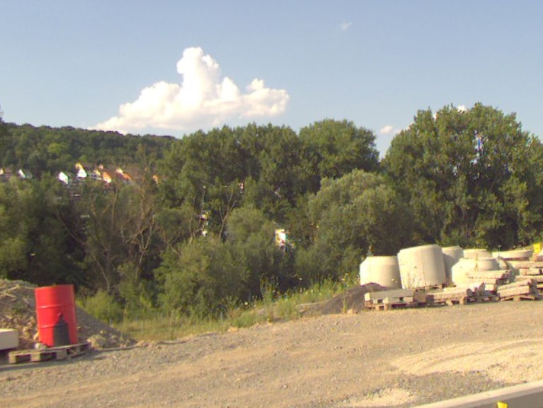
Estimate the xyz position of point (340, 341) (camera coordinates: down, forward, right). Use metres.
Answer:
(1.97, 11.20, 1.05)

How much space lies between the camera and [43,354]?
1081 cm

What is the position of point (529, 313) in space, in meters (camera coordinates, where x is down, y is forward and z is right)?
(1.91, 13.54, 4.70)

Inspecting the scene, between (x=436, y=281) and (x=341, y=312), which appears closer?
(x=341, y=312)

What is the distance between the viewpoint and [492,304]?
1517 cm

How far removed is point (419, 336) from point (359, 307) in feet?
14.7

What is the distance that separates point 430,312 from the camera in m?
14.3

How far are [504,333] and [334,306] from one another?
20.0 feet

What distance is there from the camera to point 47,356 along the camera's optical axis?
1101 centimetres

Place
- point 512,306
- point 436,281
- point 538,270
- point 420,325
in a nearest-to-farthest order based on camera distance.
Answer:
point 420,325, point 512,306, point 538,270, point 436,281

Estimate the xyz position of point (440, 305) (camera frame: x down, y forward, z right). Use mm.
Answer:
(2033, 15629, 3546)

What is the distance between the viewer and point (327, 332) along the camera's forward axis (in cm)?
1213

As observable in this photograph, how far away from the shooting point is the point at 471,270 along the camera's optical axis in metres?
18.4

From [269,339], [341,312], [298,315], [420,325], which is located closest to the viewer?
[269,339]

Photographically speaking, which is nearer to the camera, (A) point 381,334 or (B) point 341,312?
(A) point 381,334

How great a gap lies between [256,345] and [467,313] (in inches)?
194

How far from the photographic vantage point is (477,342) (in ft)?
33.3

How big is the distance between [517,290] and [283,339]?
285 inches

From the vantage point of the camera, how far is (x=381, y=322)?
42.1 feet

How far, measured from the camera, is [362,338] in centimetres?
1133

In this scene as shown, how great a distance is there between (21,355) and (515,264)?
1462cm

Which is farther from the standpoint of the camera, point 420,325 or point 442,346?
point 420,325

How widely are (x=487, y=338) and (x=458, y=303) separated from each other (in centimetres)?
482
